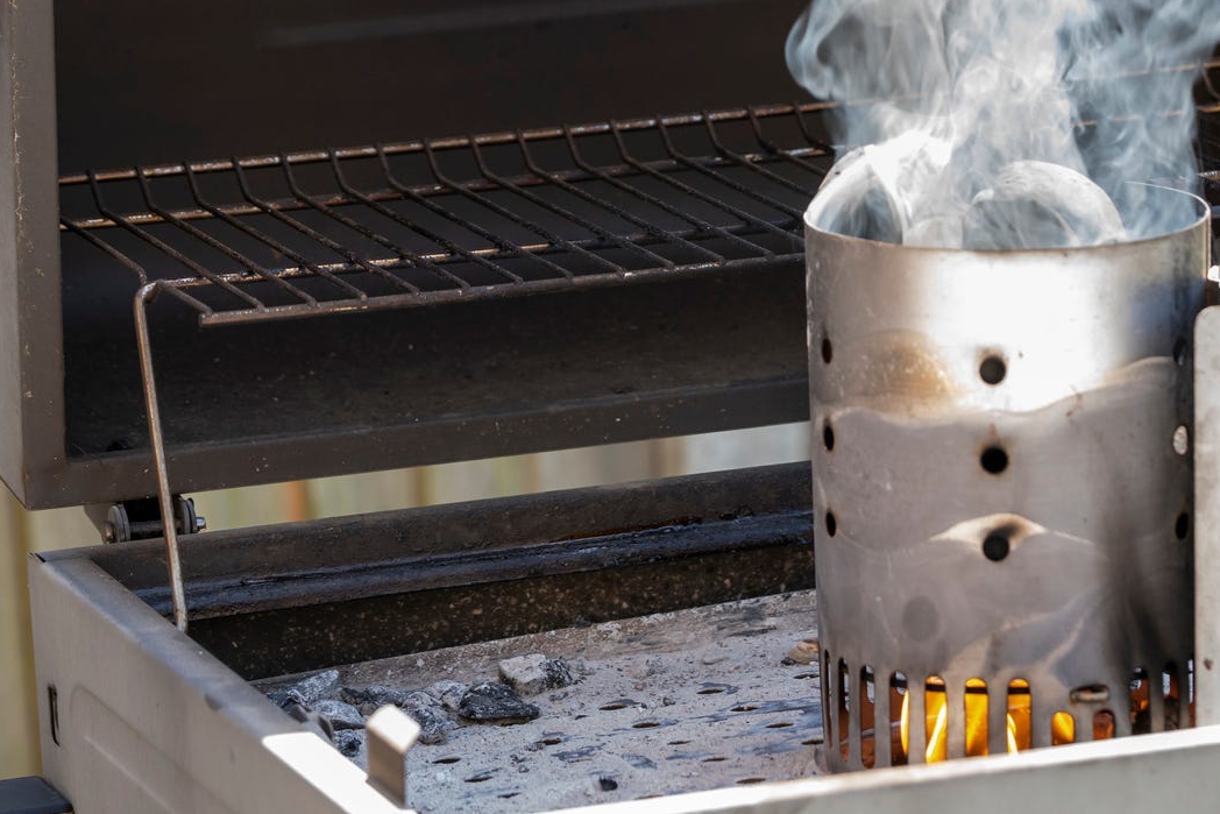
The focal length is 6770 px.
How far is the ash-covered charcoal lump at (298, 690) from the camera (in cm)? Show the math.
Endpoints: (268, 696), (338, 670)
True size ≈ 3.3 cm
Size in the image = √((338 - 268)² + (696 - 670)²) = 75 px
Depth = focal length × true size / size in the image = 6770 × 3.3 / 75 = 297.9 cm
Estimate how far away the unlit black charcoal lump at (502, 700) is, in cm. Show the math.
Endpoints: (455, 708), (539, 709)
True size ≈ 3.6 cm
Size in the image = √((539 - 455)² + (709 - 708)²) = 84 px
Depth = focal length × true size / size in the image = 6770 × 3.6 / 84 = 290.1 cm
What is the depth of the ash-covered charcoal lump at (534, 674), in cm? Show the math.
Endpoints: (499, 678), (574, 667)
True size ≈ 3.3 cm
Size in the image = √((574 - 499)² + (678 - 667)²) = 76 px
Depth = focal length × true size / size in the image = 6770 × 3.3 / 76 = 294.0 cm
